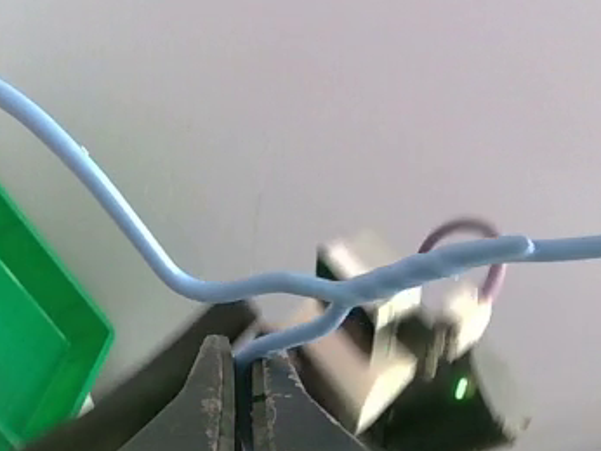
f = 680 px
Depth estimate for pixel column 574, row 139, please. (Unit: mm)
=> From the viewpoint of this photo, pixel column 574, row 139 is 720 millimetres away.
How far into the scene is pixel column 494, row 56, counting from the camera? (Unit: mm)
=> The camera sees pixel column 494, row 56 at a depth of 717 millimetres.
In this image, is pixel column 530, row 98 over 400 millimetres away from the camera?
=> yes
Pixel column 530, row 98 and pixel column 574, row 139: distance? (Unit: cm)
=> Measured point to point, pixel column 530, row 98 and pixel column 574, row 139 are 6.2 centimetres apart.
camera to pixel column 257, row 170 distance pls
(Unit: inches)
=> The distance between the lens and pixel column 257, row 170 is 30.9 inches.
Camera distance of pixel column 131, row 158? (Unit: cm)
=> The distance between the lens and pixel column 131, row 158 is 80.9 centimetres.
